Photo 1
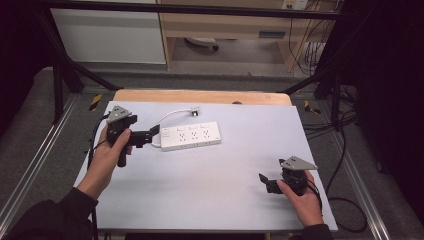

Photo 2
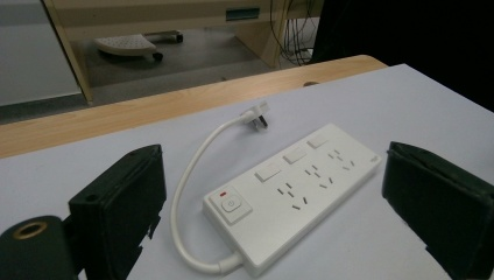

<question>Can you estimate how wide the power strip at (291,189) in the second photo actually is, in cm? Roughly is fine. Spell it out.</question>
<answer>nine centimetres</answer>
